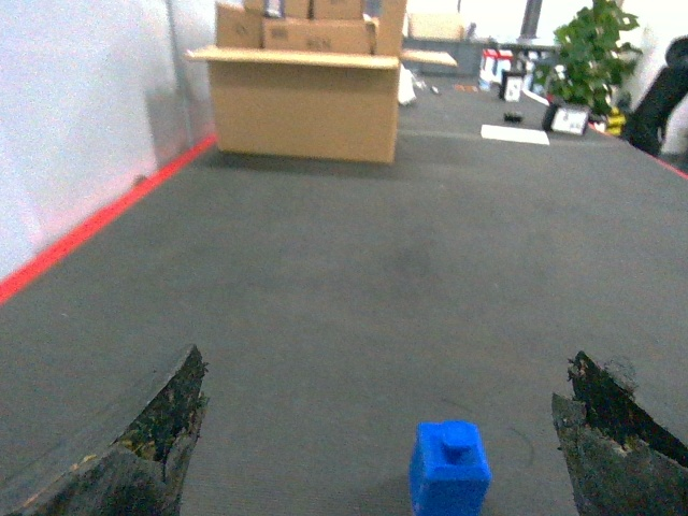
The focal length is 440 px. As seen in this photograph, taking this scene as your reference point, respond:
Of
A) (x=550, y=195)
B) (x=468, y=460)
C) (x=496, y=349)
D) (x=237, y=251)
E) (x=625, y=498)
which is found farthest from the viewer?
(x=550, y=195)

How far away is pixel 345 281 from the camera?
0.632 meters

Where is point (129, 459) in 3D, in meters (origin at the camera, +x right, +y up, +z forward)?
(-0.037, -0.031, 0.070)

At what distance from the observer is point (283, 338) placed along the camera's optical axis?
51.9cm

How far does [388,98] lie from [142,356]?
806mm

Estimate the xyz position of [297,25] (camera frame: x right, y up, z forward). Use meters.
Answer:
(-0.134, 0.567, 1.003)

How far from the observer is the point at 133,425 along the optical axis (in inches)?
2.87

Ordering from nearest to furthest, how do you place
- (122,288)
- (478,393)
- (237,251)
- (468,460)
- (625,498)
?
(625,498) < (468,460) < (478,393) < (122,288) < (237,251)

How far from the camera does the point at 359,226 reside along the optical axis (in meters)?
0.792

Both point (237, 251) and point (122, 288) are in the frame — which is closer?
point (122, 288)

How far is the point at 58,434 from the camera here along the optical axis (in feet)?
1.284

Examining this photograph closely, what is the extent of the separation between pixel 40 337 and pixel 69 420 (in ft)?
0.510

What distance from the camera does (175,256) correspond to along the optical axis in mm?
678

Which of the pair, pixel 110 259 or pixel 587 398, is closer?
pixel 587 398

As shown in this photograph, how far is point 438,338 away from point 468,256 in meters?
0.229

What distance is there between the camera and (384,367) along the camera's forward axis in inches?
18.98

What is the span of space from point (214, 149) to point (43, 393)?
85.8 cm

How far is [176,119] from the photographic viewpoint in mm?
1100

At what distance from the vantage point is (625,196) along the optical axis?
3.292ft

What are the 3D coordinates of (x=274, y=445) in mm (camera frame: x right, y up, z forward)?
(-73, -159, 392)

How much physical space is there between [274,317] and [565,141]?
1270 millimetres

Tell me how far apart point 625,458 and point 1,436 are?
1.628 ft

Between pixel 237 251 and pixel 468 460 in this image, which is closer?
pixel 468 460
